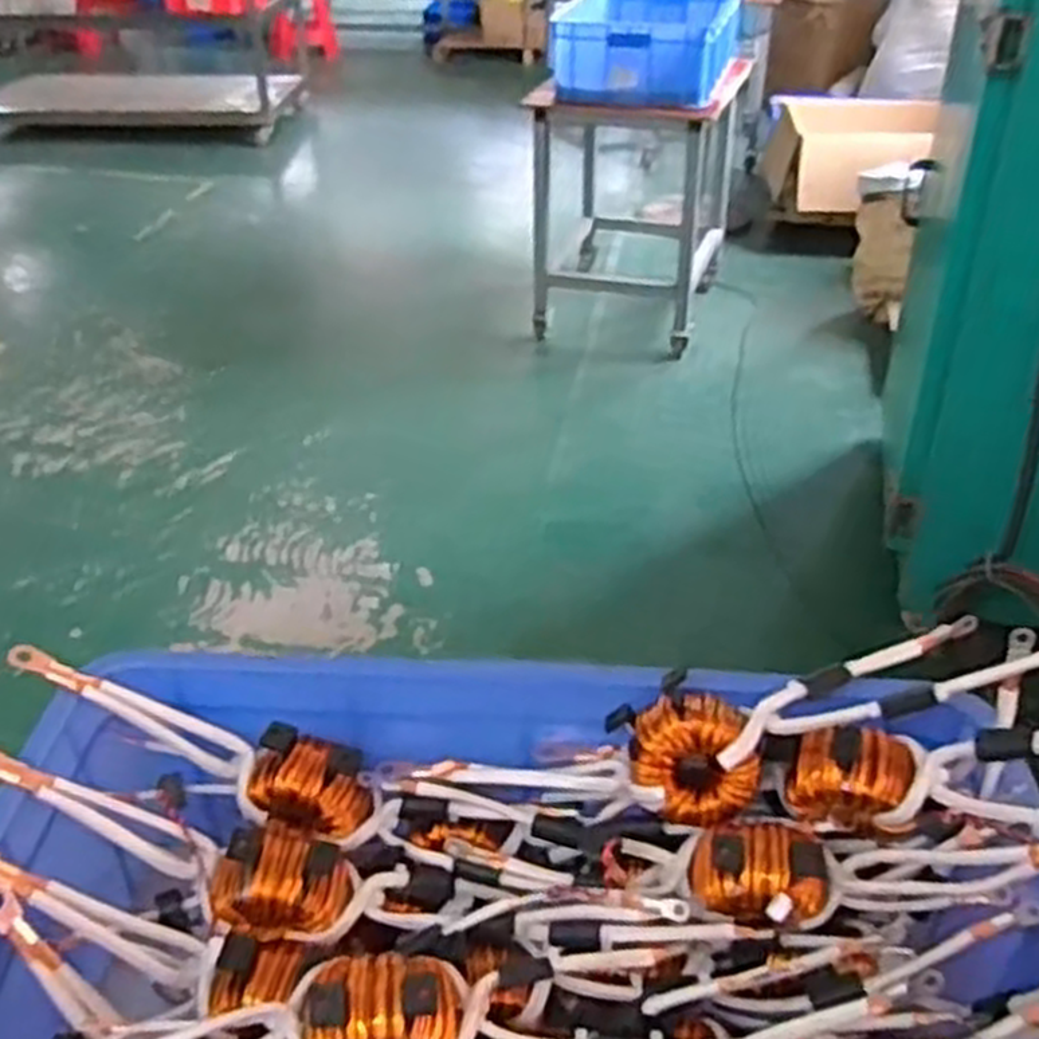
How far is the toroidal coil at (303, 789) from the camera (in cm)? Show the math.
Opposite edges: (252, 766), (375, 809)
Real size: about 8.5 cm
Size in the image = sqrt((375 - 252)^2 + (809 - 766)^2) = 130 px
Focal length: about 1070 px
Depth = focal length * real size / size in the image = 1070 * 8.5 / 130 = 70.0 cm
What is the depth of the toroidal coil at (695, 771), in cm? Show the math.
Opposite edges: (696, 692), (696, 826)
Real size: about 8.4 cm
Size in the image = 826 - 692 = 134 px
Depth = focal length * real size / size in the image = 1070 * 8.4 / 134 = 67.1 cm
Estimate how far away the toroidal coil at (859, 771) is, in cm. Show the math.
Opposite edges: (785, 776), (916, 776)
Real size: about 8.1 cm
Size in the image = 916 - 785 = 131 px
Depth = focal length * real size / size in the image = 1070 * 8.1 / 131 = 66.2 cm
